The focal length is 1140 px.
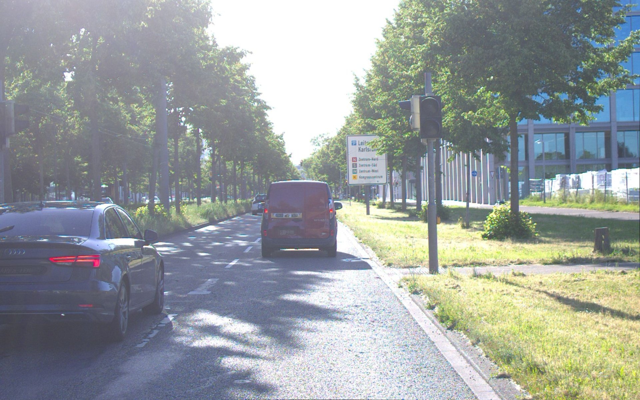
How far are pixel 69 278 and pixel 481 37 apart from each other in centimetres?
2291

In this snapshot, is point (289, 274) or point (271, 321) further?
point (289, 274)

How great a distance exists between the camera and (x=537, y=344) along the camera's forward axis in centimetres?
1031

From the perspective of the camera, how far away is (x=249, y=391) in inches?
350

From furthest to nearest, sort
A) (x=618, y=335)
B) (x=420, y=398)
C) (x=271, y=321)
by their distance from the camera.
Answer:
(x=271, y=321)
(x=618, y=335)
(x=420, y=398)

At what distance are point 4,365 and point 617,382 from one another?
540cm

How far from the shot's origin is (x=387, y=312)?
1459 cm

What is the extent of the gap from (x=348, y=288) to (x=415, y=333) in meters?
6.21

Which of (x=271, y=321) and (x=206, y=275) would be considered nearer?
(x=271, y=321)

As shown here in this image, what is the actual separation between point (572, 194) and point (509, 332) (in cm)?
6537

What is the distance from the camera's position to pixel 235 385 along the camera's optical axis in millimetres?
9160

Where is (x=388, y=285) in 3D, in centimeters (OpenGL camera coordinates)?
(118, -148, -1911)

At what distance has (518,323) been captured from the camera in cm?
1210

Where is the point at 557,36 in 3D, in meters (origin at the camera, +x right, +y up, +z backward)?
(6.57, 4.35, -31.37)

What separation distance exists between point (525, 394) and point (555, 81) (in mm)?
22884

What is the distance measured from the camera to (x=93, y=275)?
10206 millimetres

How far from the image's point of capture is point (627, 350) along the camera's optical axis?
10.5 metres

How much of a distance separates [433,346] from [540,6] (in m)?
20.5

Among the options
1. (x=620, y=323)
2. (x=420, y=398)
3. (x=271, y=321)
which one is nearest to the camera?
(x=420, y=398)

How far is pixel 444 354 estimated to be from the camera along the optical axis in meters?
10.9

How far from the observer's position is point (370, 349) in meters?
11.3

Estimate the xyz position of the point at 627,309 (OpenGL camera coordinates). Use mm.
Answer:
(3834, -1398, -14153)
